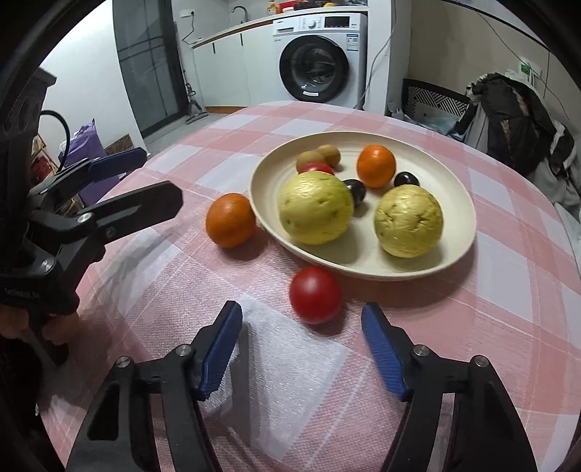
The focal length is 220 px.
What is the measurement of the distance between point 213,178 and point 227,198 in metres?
0.109

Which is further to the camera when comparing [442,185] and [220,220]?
[442,185]

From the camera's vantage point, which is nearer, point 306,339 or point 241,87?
point 306,339

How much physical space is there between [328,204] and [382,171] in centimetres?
8.8

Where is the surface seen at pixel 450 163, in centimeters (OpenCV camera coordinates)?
(21.5, -12.6, 24.5)

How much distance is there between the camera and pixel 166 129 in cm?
179.3

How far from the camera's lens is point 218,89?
171.0 centimetres

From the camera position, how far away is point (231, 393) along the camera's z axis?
103 millimetres

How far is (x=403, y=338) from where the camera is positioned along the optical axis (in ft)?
0.264

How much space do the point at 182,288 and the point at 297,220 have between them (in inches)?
3.89

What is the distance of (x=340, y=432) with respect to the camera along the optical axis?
86 mm

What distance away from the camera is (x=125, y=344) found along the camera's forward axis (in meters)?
0.118

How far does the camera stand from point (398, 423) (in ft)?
0.277

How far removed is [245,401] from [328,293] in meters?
0.076

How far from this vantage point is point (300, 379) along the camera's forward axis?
0.352ft

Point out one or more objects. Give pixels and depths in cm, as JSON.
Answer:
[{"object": "loose red tomato", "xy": [315, 295], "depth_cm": 11.3}, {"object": "cream plate", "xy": [461, 196], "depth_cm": 16.0}]

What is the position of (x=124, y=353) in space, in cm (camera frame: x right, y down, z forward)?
(-12.9, 7.5, 11.3)

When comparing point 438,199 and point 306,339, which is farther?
point 438,199
